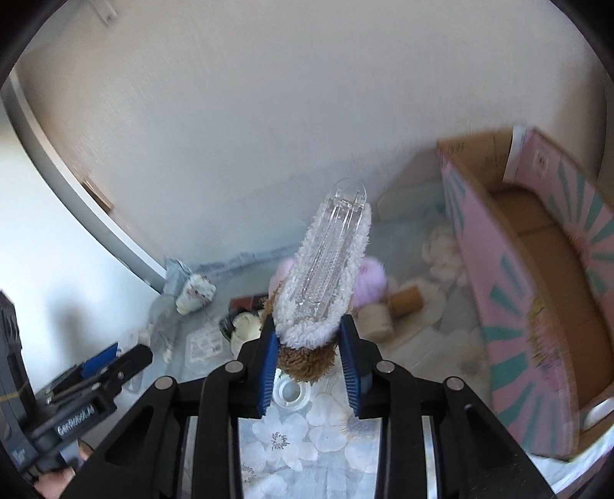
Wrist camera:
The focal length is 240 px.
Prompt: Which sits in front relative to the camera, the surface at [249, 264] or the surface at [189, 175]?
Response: surface at [189, 175]

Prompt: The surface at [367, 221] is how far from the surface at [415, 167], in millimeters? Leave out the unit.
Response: 166

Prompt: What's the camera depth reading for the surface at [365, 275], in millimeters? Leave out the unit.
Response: 216

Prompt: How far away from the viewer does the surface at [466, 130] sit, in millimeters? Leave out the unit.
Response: 206

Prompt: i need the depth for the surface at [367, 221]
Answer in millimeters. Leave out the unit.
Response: 155

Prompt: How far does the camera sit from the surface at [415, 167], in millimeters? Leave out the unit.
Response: 257

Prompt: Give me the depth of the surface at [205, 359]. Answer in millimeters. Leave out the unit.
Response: 281

